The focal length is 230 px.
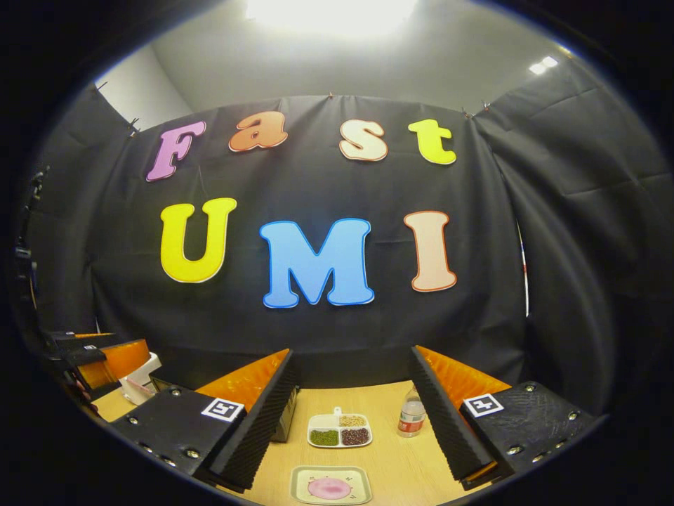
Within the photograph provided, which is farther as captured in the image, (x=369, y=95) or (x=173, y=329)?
(x=369, y=95)

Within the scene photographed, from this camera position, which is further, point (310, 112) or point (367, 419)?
point (310, 112)

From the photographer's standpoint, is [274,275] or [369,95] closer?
[274,275]

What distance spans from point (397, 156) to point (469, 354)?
88.5 cm

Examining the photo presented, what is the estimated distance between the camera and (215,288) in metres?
0.637

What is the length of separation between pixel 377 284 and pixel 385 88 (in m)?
1.188

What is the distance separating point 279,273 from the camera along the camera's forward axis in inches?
25.61

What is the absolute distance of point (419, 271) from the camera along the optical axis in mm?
681

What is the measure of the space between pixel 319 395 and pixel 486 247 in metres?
0.824

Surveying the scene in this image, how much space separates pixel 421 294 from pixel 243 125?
39.65 inches

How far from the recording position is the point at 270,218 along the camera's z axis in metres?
0.676

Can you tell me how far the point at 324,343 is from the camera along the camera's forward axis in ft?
2.092

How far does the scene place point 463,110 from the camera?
0.866 meters

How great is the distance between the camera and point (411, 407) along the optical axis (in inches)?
13.31

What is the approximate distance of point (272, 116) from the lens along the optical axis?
75.8 cm

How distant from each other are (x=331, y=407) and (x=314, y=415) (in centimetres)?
6.4

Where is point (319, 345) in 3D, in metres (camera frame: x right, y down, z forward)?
(-0.055, 0.319, 0.636)

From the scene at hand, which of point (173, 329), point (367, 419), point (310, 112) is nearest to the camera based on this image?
point (367, 419)

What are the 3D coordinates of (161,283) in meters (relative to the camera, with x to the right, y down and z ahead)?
(-0.624, 0.117, 0.613)

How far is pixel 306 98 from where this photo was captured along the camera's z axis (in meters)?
0.800

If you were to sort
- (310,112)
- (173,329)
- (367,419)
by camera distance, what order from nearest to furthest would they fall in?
(367,419) → (173,329) → (310,112)

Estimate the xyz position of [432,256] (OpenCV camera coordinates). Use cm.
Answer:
(31.3, 1.3, 69.1)

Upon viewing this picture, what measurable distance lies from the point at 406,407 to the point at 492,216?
0.785 metres
